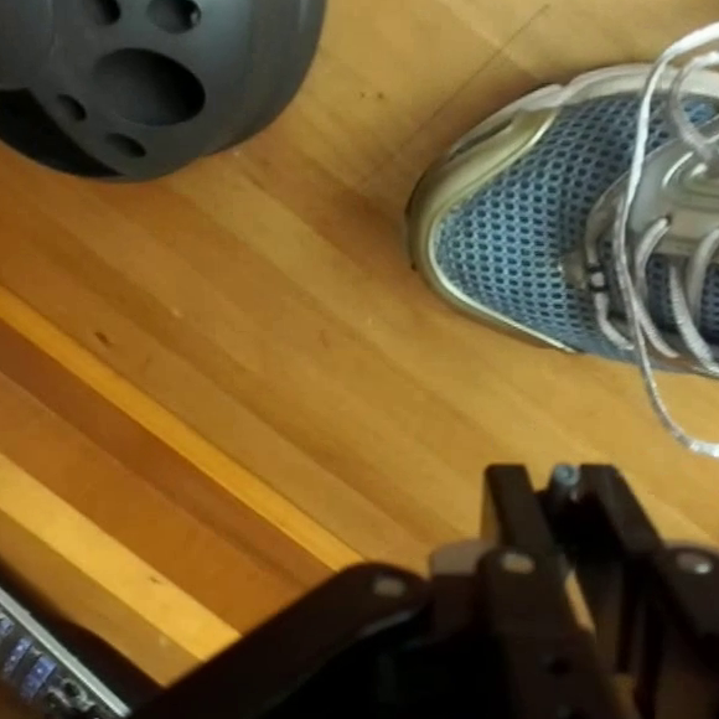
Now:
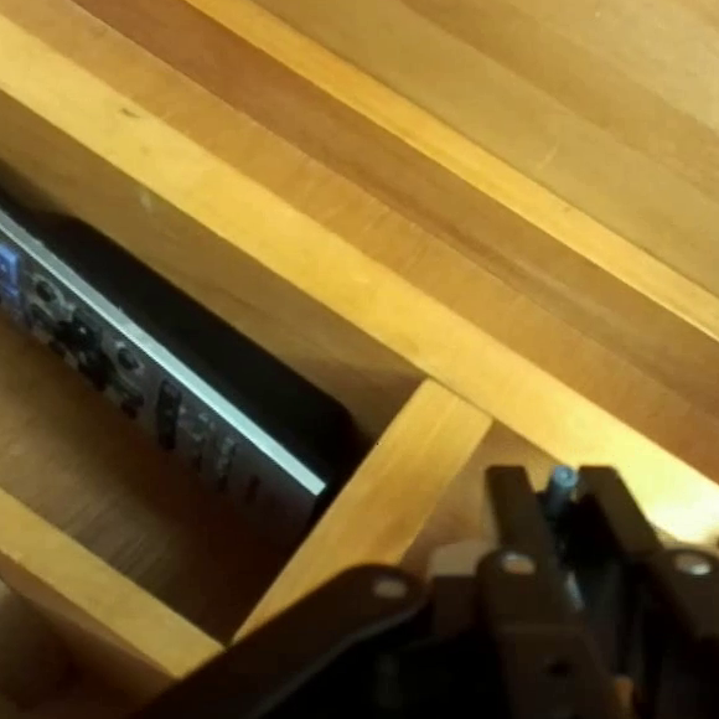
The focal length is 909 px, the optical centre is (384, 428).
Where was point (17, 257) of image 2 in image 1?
[55, 666]
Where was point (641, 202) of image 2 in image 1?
hidden
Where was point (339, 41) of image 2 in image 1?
[236, 451]
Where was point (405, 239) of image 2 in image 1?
[270, 592]
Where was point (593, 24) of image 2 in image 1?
[421, 485]
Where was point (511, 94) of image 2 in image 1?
[360, 509]
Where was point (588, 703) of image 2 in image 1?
on the gripper
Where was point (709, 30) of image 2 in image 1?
hidden
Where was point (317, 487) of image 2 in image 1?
out of view
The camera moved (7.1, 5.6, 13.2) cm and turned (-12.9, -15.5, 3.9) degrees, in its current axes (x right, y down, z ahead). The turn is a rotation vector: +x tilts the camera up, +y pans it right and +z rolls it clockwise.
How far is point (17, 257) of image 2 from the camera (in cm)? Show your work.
Match in image 1: (55, 666)
Lens distortion: small
With the camera's turn undone = (55, 666) rotated by (12.9, 15.5, -3.9) degrees = (330, 460)
Shift in x = 330 − 17 = 313 px
Pixels from centre = 330 − 384 = -54 px
Depth = (focal length × move right − pixels from centre × move ahead) ÷ shift = (909 × 7.1 − (-54) × 13.2) ÷ 313 = (6453.9 − (-712.8)) ÷ 313 = 7166.7 ÷ 313 = 22.9 cm
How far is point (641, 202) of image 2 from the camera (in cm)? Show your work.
Match in image 1: hidden, so can't triangulate
Depth ≈ 34.8 cm
